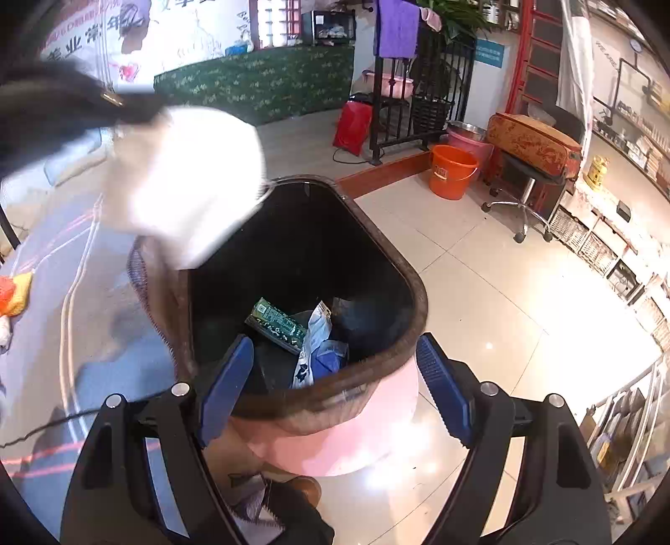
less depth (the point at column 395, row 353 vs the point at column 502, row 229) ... point at column 395, row 353
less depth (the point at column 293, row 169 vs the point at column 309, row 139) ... point at column 293, row 169
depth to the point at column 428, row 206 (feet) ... 4.5
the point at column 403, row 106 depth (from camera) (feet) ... 4.4
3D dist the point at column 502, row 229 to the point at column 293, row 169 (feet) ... 4.1
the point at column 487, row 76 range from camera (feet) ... 4.2
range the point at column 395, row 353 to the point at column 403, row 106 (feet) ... 5.4
